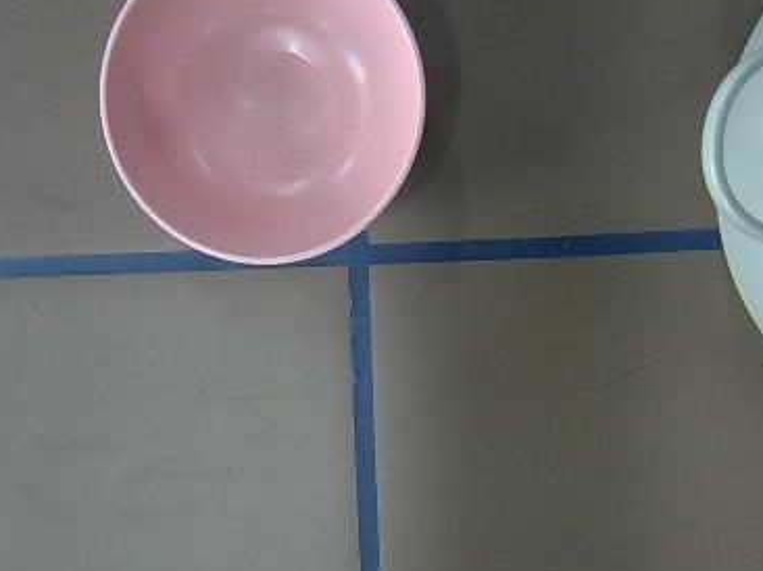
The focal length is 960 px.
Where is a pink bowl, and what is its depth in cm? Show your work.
Position in the image: (265, 88)
Edges: (101, 96), (422, 96)
Span in the image = 422 - 101 = 321 px
Actual span ≈ 13.3 cm
Distance from the camera = focal length · actual span / span in the image = 960 · 13.3 / 321 = 39.8 cm
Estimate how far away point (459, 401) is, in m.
0.468
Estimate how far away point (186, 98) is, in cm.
43.7
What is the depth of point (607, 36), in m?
0.438
